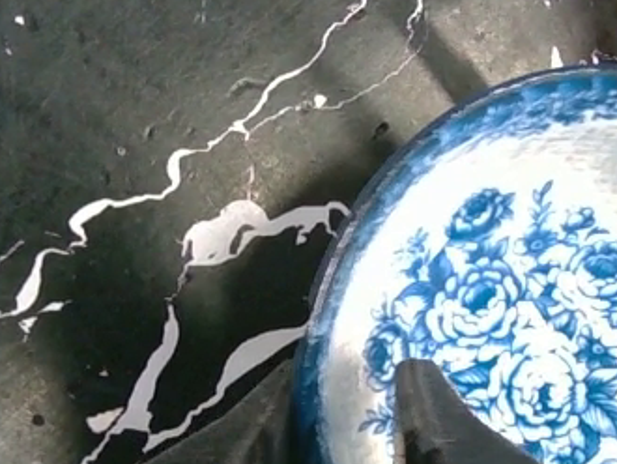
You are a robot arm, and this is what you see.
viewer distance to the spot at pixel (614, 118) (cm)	13.9
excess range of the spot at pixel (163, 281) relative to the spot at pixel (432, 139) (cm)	4.9
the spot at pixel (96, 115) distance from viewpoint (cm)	16.6
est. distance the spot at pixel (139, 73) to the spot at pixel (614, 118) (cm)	10.1
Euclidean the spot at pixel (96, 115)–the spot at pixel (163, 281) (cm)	3.8
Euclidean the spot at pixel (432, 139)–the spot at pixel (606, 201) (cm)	6.6
